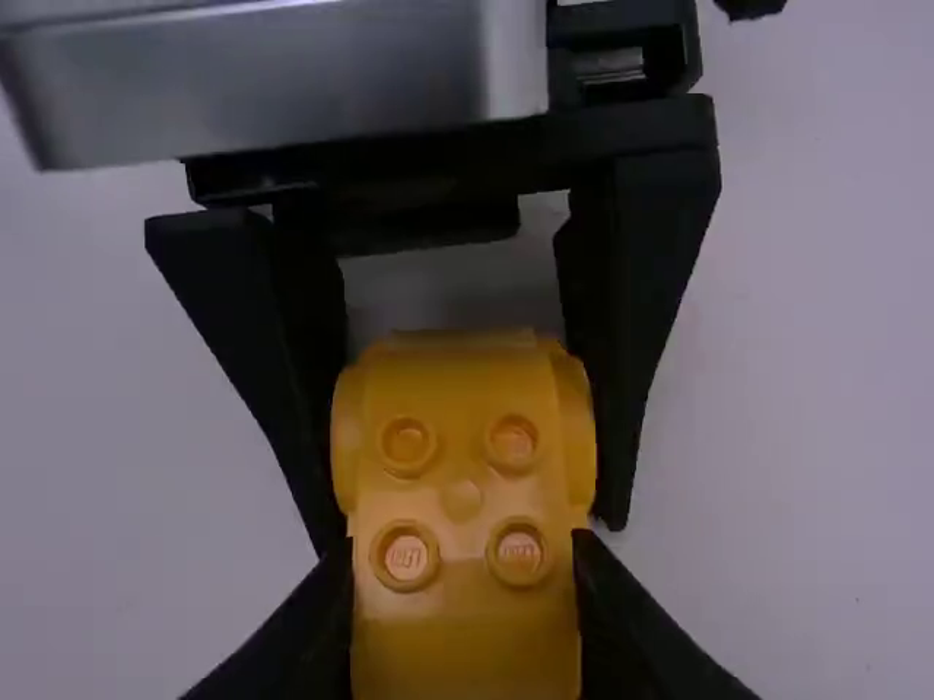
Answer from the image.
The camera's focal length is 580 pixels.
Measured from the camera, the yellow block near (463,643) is 3.1 inches away.
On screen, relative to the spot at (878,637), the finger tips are higher.
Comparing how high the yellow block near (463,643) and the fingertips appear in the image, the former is lower.
